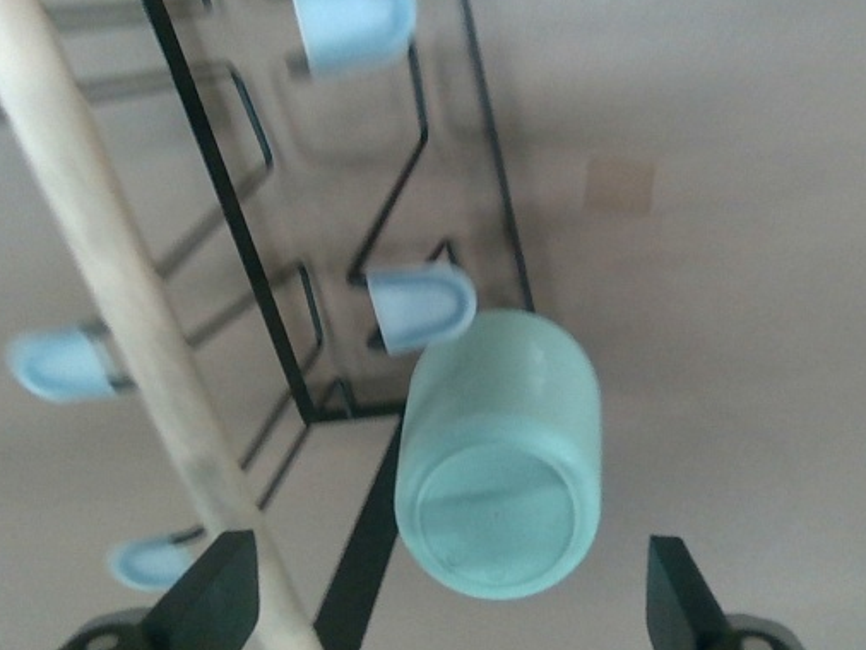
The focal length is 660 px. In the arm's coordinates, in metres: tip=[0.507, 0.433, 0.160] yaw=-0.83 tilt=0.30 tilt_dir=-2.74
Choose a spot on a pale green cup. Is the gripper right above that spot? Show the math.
Pale green cup: at (500, 455)
Where the gripper would land: (474, 473)
Gap right in the picture ~ 0.007 m
Gap up in the picture ~ 0.007 m
Picture right, in the arm's axes = (cos(yaw), sin(yaw)) = (cos(-0.83), sin(-0.83)) = (0.675, -0.738)
Picture up, in the arm's axes = (-sin(yaw), cos(yaw)) = (0.738, 0.675)
Move = gap right * picture right + gap up * picture up = 0.007 * (0.675, -0.738) + 0.007 * (0.738, 0.675) = (0.010, 0.000) m
New position = tip + move = (0.507, 0.433) + (0.010, 0.000) = (0.517, 0.433) m
Distance to move = sqrt(0.010**2 + 0.000**2) = 0.010 m
Lined up (within 0.02 m)? 0.010 < 0.02, so yes
